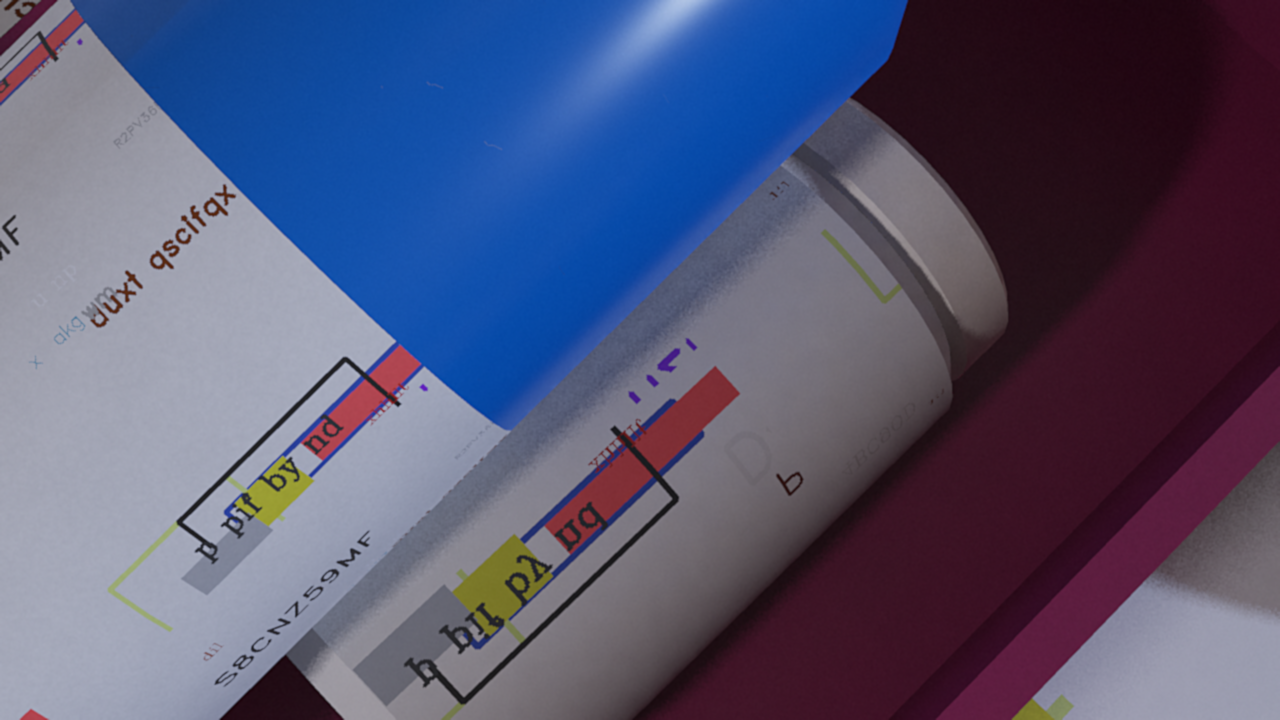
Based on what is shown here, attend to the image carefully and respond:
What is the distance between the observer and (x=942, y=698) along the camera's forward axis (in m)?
0.267

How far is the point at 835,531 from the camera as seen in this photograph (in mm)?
367

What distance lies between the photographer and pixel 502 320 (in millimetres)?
239

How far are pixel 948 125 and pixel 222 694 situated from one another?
20.9cm

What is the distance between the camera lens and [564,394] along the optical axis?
300mm

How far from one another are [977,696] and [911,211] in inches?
3.93

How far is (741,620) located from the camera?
36.2 centimetres

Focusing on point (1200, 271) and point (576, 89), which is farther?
point (1200, 271)

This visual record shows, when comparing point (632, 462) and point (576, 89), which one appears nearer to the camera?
point (576, 89)

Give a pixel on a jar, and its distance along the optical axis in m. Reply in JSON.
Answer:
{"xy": [681, 452], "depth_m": 0.299}

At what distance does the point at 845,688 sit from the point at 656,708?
3.7cm

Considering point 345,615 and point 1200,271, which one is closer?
point 345,615

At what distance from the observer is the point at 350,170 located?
0.224 metres

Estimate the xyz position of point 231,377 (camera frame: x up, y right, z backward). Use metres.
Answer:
(-0.002, -0.050, -0.225)

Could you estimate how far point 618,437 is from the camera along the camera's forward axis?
0.976 feet

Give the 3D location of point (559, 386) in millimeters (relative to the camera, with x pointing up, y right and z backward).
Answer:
(-4, -13, -301)

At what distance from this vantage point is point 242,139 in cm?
22.3
